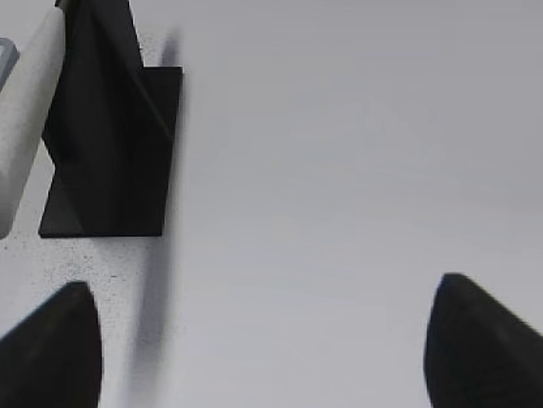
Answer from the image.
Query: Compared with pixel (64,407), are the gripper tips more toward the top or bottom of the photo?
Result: top
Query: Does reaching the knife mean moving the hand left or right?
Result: left
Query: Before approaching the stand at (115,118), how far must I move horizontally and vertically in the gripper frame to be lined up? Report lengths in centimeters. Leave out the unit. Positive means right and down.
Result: (-8.9, 4.7)
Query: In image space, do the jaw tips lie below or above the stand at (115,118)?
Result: below
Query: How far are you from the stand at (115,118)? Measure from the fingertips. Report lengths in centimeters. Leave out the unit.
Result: 30.1
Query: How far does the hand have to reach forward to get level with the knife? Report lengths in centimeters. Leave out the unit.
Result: 15.8
